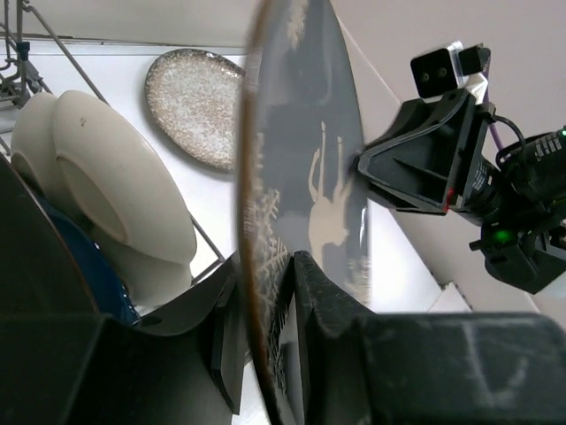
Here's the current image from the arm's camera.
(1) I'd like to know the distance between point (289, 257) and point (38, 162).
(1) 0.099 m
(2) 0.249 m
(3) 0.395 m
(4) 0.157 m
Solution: 2
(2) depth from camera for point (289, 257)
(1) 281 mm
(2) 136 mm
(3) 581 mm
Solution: 2
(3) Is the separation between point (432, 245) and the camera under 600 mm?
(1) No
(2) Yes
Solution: 1
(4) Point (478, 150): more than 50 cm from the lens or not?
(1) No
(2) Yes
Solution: 1
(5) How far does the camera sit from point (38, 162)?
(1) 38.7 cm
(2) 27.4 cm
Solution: 2
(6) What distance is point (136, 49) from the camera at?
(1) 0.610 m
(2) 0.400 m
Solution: 1
